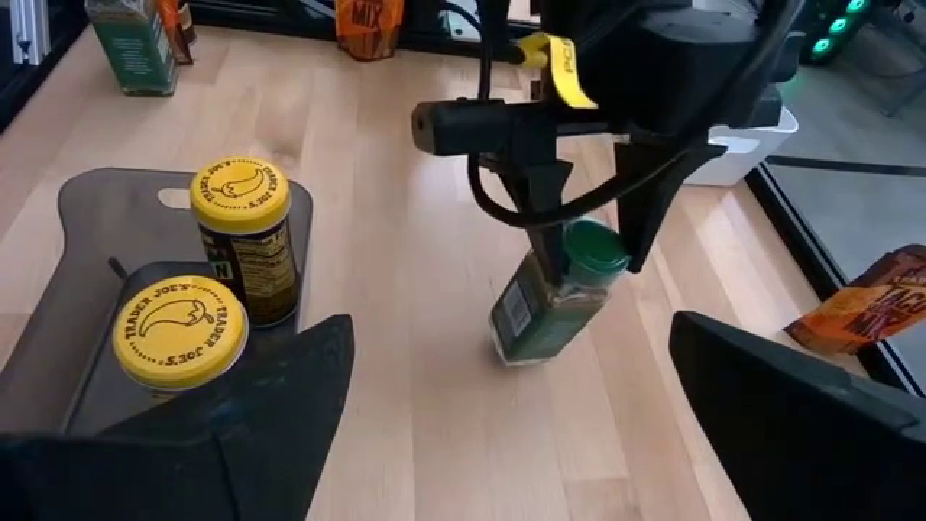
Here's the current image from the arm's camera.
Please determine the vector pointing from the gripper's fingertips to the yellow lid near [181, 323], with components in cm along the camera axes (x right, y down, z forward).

[-12.6, 0.8, 8.3]

